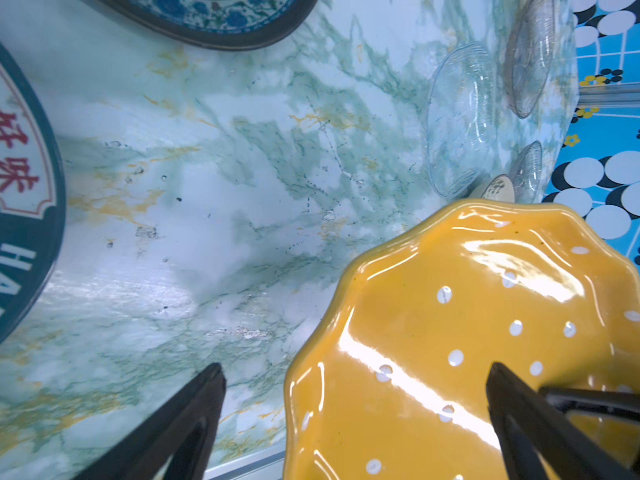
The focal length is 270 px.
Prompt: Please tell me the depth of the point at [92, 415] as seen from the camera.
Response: 17.0 centimeters

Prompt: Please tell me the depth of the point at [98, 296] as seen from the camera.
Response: 15.5 centimeters

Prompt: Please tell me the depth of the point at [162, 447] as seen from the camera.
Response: 7.4 centimeters

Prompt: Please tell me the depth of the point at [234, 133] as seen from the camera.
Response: 16.8 centimeters

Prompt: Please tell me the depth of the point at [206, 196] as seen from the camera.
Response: 17.0 centimeters

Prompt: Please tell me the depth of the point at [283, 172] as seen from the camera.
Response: 19.5 centimeters

